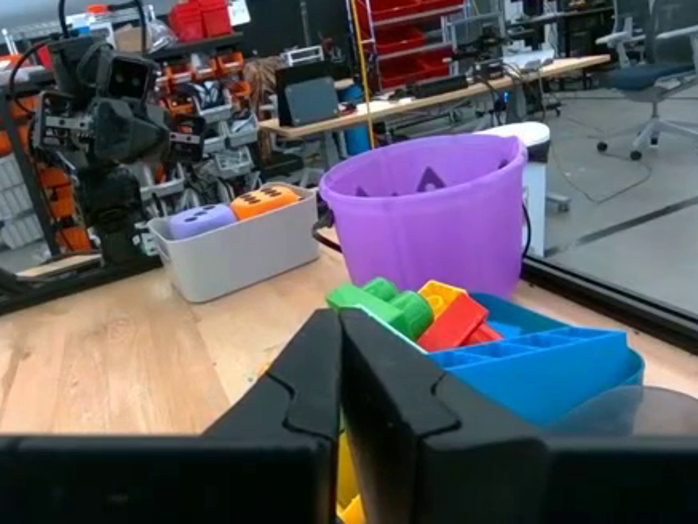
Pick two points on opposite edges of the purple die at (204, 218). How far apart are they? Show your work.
True span ≈ 8.7 cm
Edge pixels: (164, 230), (230, 211)
Apparent span = √((230 − 164)² + (230 − 211)²) = 69 px
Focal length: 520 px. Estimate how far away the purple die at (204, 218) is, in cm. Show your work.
Depth = focal length × true span ÷ apparent span = 520 × 8.7 ÷ 69 = 65.6 cm
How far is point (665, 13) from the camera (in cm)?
331.7
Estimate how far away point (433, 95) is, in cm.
258.2
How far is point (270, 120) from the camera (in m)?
2.66
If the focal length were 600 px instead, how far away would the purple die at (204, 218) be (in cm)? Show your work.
Depth = focal length × true span ÷ apparent span = 600 × 8.7 ÷ 69 = 75.7 cm
